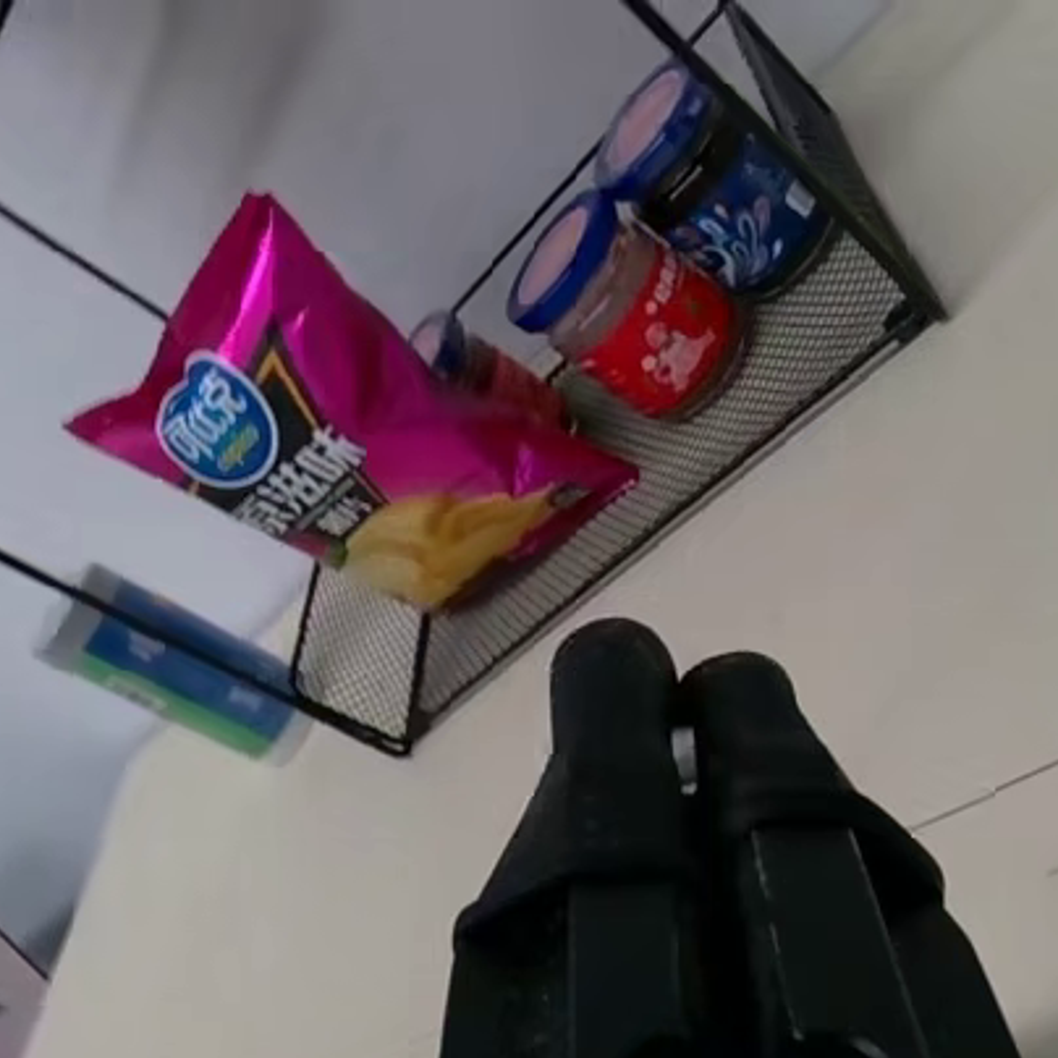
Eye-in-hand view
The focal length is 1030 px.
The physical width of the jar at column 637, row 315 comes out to 5.5 centimeters.
